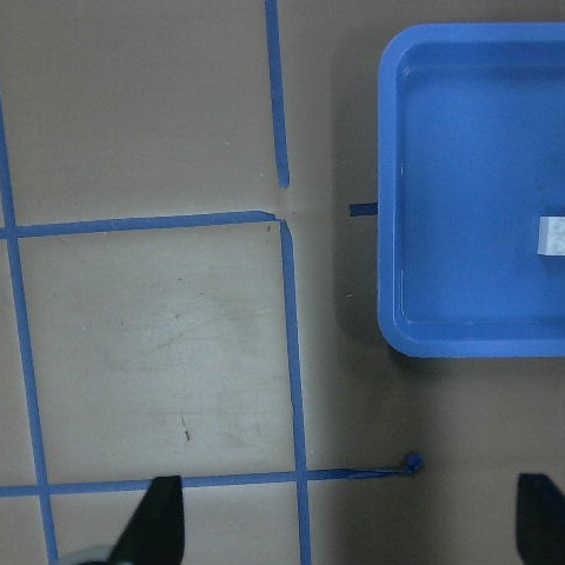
Move the end effector until it points at the tray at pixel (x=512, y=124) — how far in each direction, sideways and vertical? (Unit: millimeters) Leave out the unit. Count left and down as positive. Answer: (-155, -158)
Would the tray remain out ahead of the end effector after it moves 700mm forward? Yes or no? Answer: no
